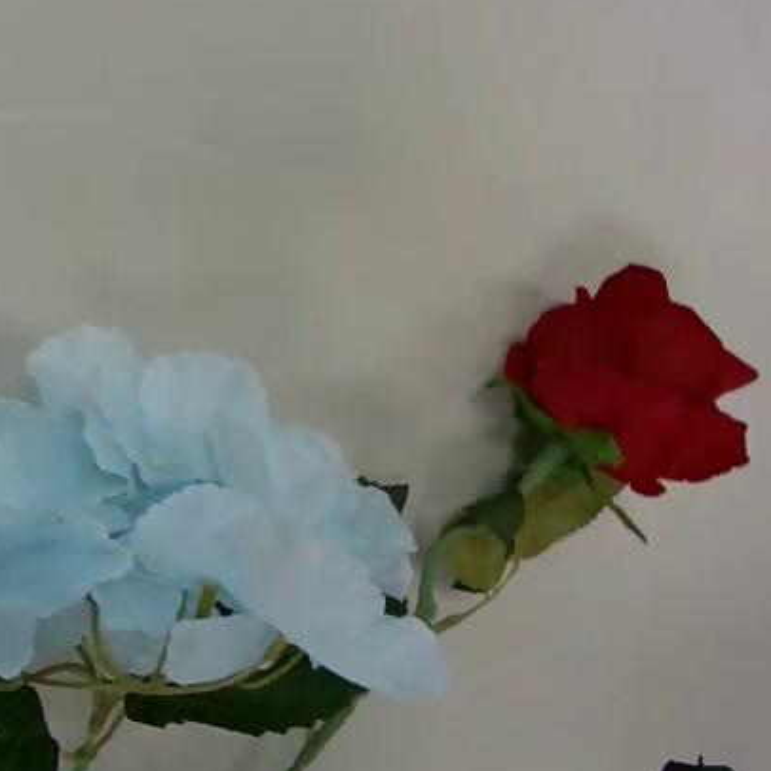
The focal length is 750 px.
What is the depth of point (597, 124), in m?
0.294
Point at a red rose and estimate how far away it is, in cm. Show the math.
Location: (637, 365)
Edges: (565, 306), (728, 470)
Span in the image = √((728 - 565)² + (470 - 306)²) = 231 px
Real span ≈ 7.7 cm
Distance = focal length · real span / span in the image = 750 · 7.7 / 231 = 25.0 cm
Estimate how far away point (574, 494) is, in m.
0.287
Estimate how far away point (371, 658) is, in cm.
18.3
